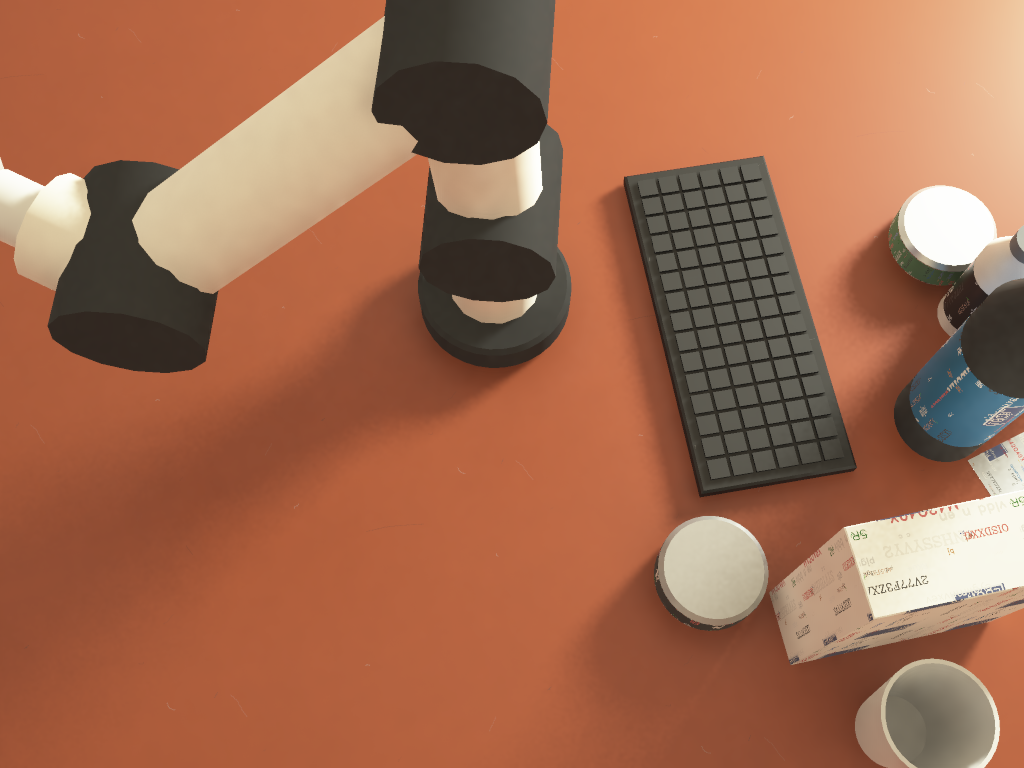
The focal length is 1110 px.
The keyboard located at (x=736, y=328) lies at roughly 94.7 cm from the camera.
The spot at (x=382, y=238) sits 99.7 cm from the camera.
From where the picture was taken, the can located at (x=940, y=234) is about 96.0 cm away.
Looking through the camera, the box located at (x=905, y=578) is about 67.2 cm away.
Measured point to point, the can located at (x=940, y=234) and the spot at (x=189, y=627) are 70.4 cm apart.
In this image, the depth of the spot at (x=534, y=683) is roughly 85.7 cm.
